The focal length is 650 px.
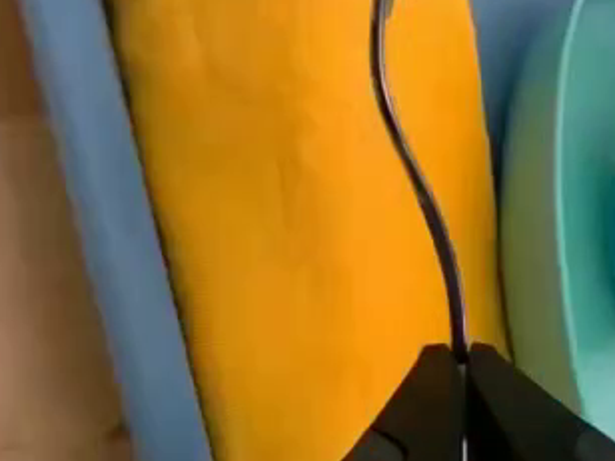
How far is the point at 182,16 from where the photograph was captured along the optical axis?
0.108 meters

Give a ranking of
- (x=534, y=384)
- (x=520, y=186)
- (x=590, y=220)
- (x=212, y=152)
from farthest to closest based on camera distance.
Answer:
(x=590, y=220) > (x=520, y=186) > (x=212, y=152) > (x=534, y=384)

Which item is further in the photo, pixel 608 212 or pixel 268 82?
pixel 608 212

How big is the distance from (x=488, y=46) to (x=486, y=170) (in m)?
0.056

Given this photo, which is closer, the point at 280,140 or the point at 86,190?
the point at 86,190

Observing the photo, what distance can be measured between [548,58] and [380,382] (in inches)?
4.40

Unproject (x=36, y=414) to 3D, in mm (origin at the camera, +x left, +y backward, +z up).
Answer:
(42, -107, -29)

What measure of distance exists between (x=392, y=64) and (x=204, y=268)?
0.253 ft

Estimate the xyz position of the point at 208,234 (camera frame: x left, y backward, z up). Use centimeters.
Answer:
(1.6, -11.1, -0.1)

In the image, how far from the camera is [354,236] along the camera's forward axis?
13.6 centimetres

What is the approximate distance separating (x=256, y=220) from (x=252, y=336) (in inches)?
0.81

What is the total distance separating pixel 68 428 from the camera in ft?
0.361

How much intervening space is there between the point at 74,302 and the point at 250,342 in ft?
0.098

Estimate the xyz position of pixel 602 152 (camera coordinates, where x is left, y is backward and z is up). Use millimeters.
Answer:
(-124, -259, 33)

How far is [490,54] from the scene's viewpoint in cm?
21.9

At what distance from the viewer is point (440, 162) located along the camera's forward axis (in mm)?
172

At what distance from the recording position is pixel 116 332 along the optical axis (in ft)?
0.321

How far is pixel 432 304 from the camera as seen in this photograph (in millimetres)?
156

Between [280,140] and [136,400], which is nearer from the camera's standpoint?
[136,400]

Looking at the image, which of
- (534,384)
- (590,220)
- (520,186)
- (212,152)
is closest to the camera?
(534,384)

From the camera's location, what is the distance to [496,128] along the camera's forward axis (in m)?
0.210

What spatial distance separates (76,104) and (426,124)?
0.315ft

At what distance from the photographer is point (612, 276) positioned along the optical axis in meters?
0.252
